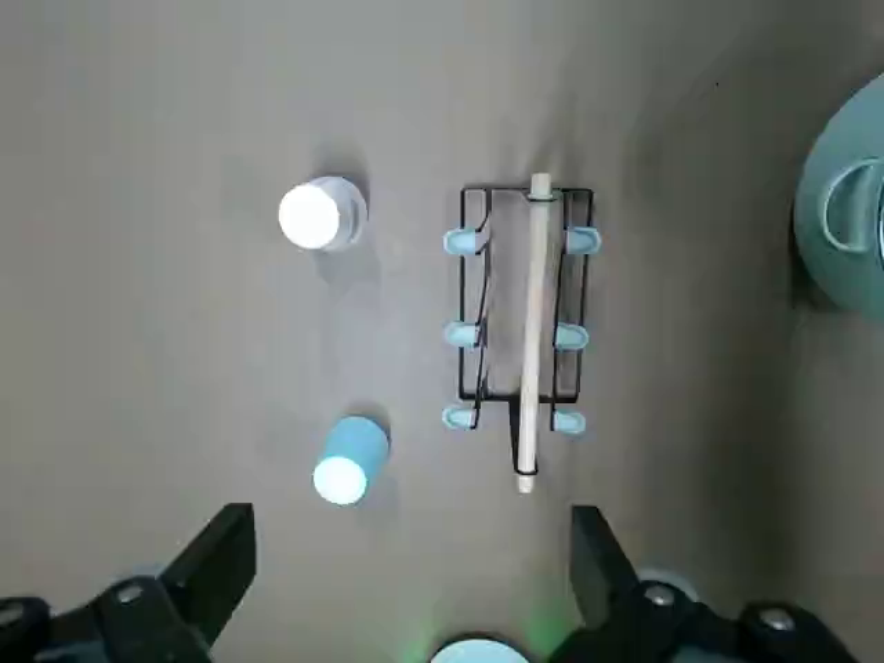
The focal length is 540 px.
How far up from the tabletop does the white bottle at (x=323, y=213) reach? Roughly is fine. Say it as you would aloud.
Eight centimetres.
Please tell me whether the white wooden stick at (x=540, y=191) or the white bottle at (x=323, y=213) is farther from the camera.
The white bottle.
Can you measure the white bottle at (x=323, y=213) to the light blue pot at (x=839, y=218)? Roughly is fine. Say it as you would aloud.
Forty-four centimetres.
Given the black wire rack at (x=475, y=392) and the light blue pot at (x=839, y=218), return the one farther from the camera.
The black wire rack.
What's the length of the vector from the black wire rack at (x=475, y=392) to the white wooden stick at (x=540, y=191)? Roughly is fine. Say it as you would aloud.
Twenty-eight centimetres.
